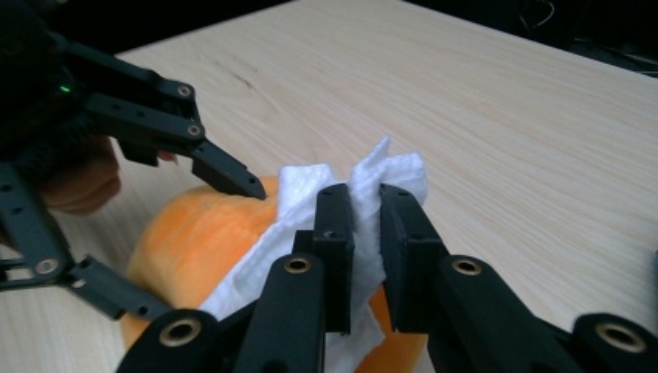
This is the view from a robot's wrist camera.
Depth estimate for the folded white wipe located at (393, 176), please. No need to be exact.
12 cm
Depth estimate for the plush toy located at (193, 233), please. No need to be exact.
11 cm
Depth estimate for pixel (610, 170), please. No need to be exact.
27 cm
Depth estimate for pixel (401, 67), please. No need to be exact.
40 cm
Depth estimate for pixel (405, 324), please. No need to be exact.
7 cm
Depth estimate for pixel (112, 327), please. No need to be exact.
19 cm
